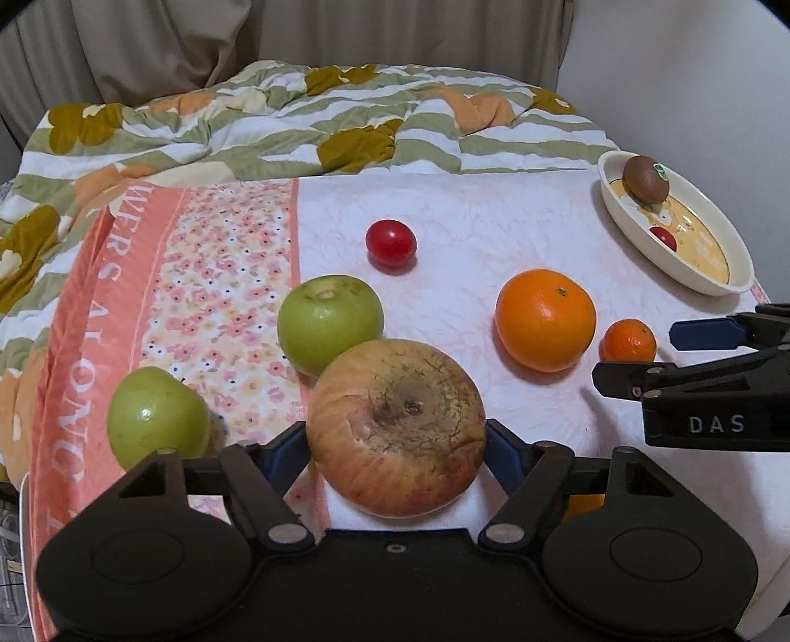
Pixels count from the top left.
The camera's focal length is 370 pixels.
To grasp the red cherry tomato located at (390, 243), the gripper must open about 3.3 cm.
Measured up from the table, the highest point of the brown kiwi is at 4.7 cm.
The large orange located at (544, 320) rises 4.3 cm from the table.
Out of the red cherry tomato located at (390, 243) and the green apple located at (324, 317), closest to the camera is the green apple.
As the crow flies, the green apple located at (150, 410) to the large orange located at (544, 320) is 18.9 cm.
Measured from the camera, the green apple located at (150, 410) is 13.2 cm away.
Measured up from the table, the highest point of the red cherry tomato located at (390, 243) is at 2.5 cm.
